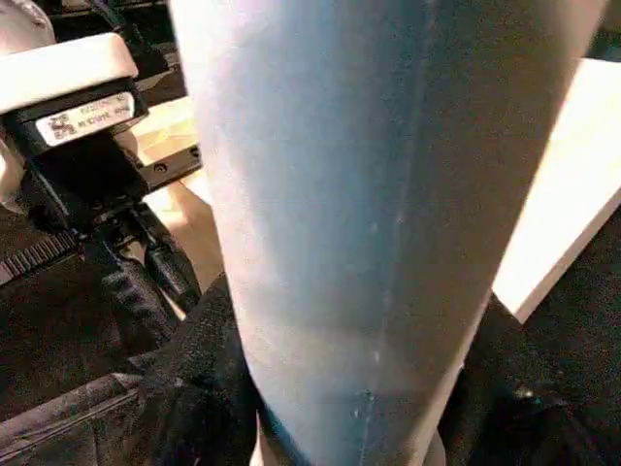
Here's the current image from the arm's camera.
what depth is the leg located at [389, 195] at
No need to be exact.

Around 0.04 meters.

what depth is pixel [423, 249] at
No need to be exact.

Around 0.05 meters.

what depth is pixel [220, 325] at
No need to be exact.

Around 0.08 meters.

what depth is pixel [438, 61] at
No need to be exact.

Around 0.03 meters.

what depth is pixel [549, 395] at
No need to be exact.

Around 0.06 meters.

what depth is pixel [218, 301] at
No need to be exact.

Around 0.08 meters.

